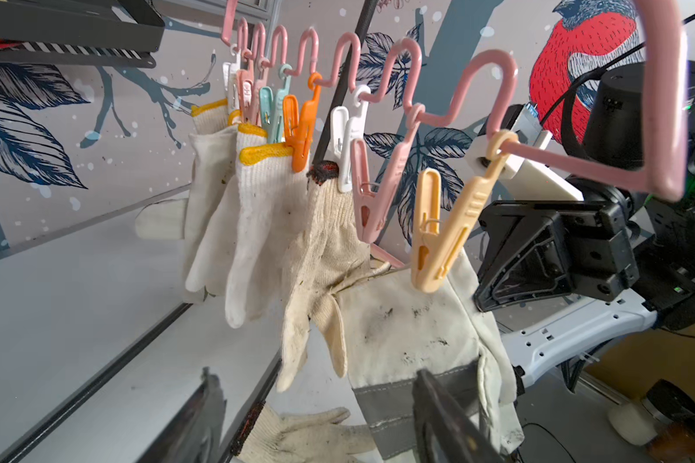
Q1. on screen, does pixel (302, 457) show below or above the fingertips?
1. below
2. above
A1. 1

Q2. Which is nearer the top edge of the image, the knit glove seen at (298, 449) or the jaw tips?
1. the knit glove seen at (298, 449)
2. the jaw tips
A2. 2

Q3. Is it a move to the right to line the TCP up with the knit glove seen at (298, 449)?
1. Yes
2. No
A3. 2

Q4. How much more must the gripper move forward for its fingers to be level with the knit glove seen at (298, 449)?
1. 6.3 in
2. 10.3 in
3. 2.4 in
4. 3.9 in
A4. 1

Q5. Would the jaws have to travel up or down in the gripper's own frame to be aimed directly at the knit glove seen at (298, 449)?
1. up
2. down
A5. 2

